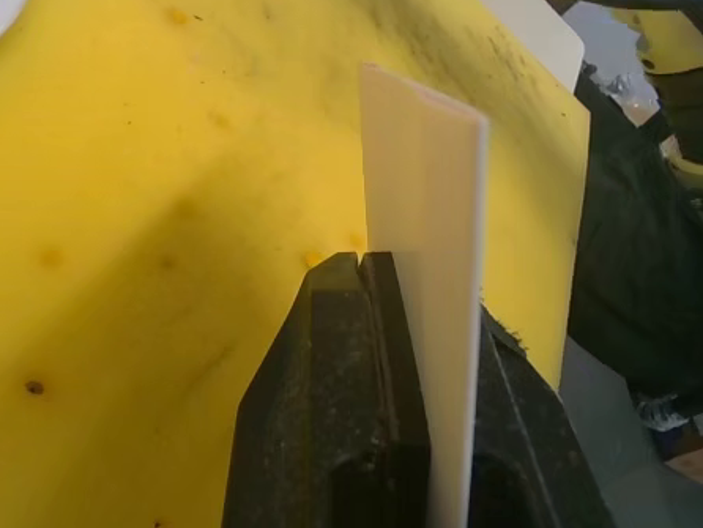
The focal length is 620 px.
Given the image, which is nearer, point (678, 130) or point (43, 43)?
point (43, 43)

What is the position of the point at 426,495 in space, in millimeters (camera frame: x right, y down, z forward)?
(7, 23, 64)

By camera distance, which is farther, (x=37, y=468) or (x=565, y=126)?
(x=565, y=126)

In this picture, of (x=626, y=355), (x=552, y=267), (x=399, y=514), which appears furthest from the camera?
(x=626, y=355)

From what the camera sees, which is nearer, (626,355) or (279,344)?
(279,344)

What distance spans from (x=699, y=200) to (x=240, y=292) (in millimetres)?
237

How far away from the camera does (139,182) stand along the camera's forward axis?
0.121m

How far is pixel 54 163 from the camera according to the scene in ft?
0.365

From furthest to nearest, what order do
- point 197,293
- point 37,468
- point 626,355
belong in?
1. point 626,355
2. point 197,293
3. point 37,468

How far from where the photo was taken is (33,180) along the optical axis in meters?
0.107

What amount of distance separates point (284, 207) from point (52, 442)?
0.075 meters

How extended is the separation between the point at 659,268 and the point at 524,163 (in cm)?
74.9

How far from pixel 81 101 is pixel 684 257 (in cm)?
94.8

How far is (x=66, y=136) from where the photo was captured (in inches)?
4.58

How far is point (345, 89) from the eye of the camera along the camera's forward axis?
19.3cm

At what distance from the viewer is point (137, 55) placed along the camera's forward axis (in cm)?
14.0

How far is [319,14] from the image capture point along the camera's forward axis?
0.670ft

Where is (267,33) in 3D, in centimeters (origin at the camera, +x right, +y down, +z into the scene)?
(-2.5, -6.8, 17.9)

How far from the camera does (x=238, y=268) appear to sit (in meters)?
0.127

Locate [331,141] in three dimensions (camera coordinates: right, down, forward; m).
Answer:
(-0.006, -0.035, 0.174)

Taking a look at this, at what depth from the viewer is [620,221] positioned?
0.891m

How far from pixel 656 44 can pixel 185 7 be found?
0.570 ft

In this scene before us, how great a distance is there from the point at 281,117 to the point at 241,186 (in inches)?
1.27
